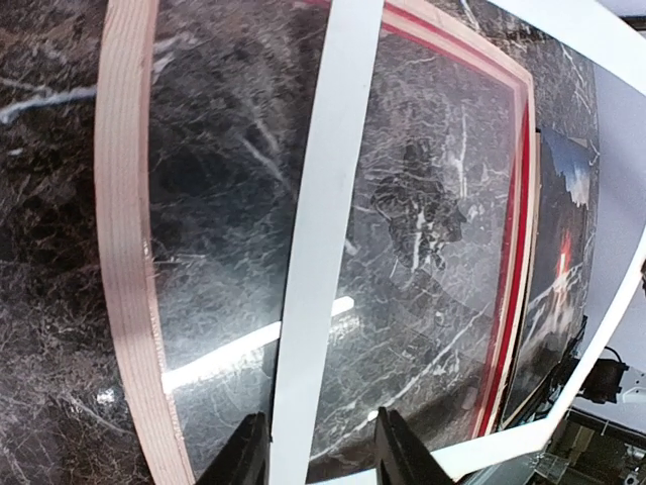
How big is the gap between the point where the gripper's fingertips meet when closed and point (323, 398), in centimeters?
10.6

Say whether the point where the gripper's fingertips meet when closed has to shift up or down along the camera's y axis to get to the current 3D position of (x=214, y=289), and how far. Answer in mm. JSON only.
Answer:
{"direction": "up", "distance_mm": 34}

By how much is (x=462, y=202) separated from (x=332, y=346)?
0.14 m

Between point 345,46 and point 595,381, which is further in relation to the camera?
point 595,381

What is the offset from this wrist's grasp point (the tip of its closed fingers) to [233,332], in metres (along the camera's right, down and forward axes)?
(-0.040, -0.013, 0.061)

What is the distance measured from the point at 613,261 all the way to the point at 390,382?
0.77m

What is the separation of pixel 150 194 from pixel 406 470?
0.408 ft

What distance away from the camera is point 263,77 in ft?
0.47

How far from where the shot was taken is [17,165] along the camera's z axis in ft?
0.30

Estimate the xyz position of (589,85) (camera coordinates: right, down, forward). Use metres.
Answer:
(0.551, -0.316, 0.489)

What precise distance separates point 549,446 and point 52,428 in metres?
1.20

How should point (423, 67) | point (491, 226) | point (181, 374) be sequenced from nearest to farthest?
point (181, 374) → point (423, 67) → point (491, 226)

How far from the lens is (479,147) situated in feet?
0.81

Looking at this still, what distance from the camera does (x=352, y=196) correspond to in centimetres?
18.0

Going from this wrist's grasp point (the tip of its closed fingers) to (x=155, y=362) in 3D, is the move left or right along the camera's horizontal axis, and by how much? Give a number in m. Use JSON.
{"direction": "left", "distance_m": 0.069}

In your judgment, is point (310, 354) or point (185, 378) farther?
point (310, 354)

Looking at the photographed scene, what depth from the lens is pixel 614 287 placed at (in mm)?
616

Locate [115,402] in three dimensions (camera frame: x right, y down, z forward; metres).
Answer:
(-0.088, 0.070, 0.124)

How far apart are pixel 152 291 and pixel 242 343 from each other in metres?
0.05

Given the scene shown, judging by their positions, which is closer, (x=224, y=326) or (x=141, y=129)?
(x=141, y=129)

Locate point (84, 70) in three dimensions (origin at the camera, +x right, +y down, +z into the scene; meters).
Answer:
(-0.087, -0.065, 0.099)

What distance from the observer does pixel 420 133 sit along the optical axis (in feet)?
0.67

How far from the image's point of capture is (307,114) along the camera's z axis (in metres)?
0.16

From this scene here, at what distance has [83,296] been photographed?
11.3cm

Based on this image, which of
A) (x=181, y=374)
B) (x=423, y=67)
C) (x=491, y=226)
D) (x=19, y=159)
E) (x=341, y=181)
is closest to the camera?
(x=19, y=159)

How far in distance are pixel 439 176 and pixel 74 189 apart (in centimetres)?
20.8

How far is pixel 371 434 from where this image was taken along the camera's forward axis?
225 mm
